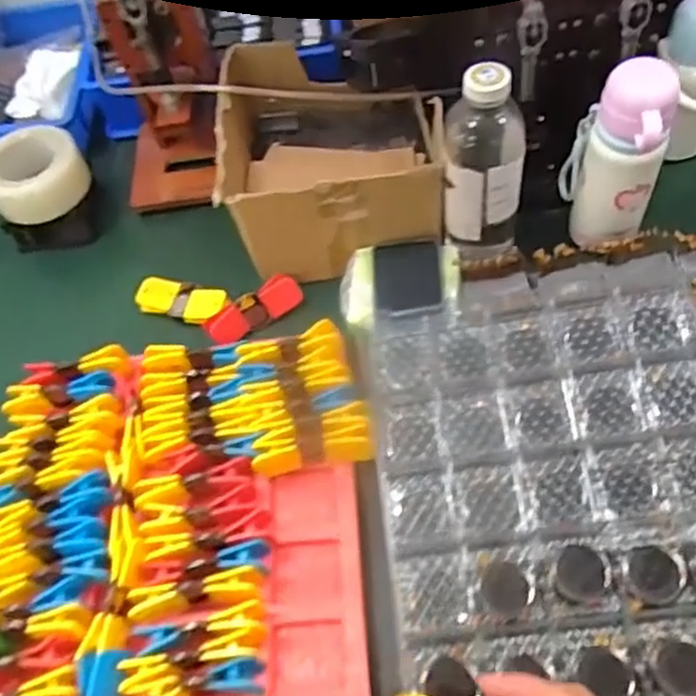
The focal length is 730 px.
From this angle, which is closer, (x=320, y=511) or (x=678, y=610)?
(x=678, y=610)

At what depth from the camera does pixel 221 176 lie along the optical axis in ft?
2.476

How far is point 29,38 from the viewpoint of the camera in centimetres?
112.1

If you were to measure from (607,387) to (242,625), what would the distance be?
14.74 inches

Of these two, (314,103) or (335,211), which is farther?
(314,103)

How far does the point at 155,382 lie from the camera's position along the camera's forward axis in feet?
2.402

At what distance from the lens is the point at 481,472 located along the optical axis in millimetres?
636

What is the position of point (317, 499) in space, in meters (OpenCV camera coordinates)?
(-0.029, 0.143, 0.687)

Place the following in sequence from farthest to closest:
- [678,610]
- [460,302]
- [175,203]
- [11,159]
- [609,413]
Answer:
[175,203], [11,159], [460,302], [609,413], [678,610]

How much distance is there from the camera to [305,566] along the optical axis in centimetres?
65.3

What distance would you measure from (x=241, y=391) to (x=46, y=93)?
61.2 centimetres

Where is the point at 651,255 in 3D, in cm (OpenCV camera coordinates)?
(31.0, -9.4, 74.5)

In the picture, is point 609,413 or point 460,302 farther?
point 460,302

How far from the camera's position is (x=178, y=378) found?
0.738 m

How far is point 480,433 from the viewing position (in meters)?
0.653

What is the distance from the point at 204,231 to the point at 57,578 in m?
0.519

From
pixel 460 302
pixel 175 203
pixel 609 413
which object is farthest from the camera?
pixel 175 203

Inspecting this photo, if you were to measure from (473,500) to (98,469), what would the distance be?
346 millimetres

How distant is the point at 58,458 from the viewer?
690 millimetres

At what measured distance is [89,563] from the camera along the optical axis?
63.9 cm

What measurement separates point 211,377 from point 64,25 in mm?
741

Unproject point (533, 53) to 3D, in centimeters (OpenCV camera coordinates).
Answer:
(18.5, -29.3, 72.8)

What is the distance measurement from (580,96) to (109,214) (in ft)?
1.963
